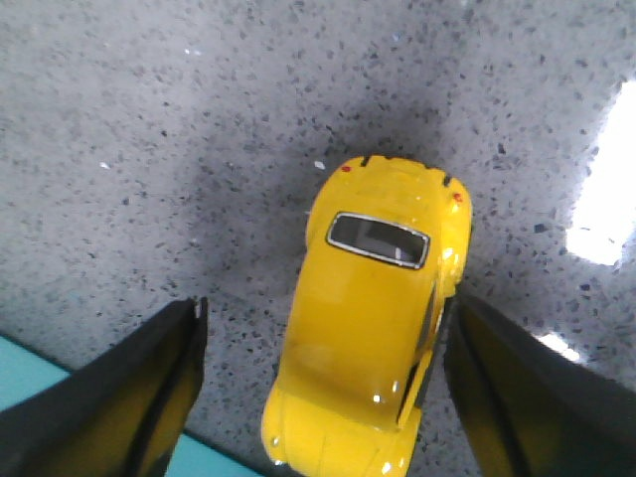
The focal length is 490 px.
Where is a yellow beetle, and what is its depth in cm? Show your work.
Location: (390, 224)
Edge pixels: (293, 302), (436, 336)
Size in pixels = √((436 - 293)² + (336 - 302)²) = 147 px
Real size ≈ 3.9 cm
Depth = focal length × real size / size in pixels = 490 × 3.9 / 147 = 13.0 cm
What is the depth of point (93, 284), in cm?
19.9
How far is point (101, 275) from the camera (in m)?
0.197
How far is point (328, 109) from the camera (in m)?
0.159
